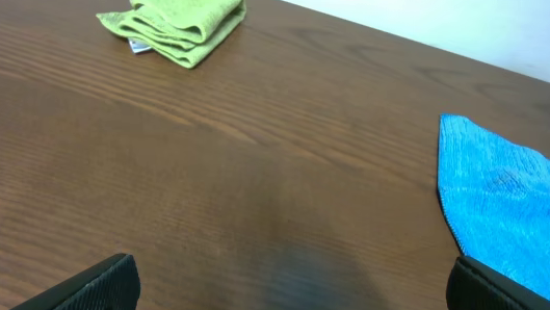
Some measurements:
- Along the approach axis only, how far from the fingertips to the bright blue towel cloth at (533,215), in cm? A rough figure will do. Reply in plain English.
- 21 cm forward.
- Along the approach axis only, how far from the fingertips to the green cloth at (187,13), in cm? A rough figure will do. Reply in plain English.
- 35 cm forward.
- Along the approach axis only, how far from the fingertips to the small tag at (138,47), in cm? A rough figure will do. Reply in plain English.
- 31 cm forward.
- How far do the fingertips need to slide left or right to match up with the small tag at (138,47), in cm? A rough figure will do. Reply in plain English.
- 17 cm left, approximately.
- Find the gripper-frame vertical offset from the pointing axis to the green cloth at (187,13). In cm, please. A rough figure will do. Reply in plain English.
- It's 5 cm up.
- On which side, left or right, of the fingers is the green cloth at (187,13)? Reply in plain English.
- My answer: left.
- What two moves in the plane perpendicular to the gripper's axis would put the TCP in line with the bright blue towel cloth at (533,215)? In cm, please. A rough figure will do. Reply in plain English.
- Move 25 cm right and 13 cm down.
